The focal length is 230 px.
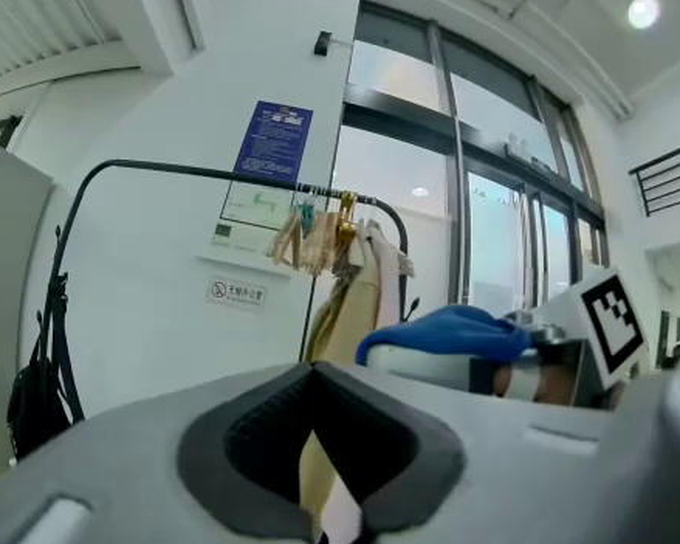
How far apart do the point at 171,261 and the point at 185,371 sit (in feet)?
1.59

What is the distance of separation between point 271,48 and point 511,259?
227.1 cm

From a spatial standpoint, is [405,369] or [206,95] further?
[206,95]

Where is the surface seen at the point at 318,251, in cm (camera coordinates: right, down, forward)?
(-3.5, -3.3, 37.6)

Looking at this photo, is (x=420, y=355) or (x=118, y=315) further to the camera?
(x=118, y=315)

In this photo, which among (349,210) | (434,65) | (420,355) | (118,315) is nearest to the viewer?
(420,355)

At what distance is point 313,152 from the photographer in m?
1.02

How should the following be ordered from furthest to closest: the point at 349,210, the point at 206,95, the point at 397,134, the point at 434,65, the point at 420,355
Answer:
the point at 434,65, the point at 397,134, the point at 206,95, the point at 349,210, the point at 420,355

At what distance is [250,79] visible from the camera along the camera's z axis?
3.234 feet

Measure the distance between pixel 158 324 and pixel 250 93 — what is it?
4.072 ft

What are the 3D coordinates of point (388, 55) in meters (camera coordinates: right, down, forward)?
(0.524, -2.083, 1.726)

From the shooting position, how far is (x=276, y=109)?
39.15 inches

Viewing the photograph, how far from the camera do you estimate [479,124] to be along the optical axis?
1816 mm

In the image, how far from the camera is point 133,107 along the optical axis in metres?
0.83

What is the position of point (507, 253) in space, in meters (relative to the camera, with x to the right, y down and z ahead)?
(1.322, -0.125, 1.661)

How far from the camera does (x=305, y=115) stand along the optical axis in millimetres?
1026

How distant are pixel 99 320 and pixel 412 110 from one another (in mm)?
2323

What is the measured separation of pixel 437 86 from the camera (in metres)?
1.77

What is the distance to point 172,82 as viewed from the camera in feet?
2.92

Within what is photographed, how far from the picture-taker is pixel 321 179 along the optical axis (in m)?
1.02

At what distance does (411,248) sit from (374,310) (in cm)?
116.4

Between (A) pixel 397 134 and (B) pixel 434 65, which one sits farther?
(B) pixel 434 65

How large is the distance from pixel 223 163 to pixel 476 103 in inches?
97.82
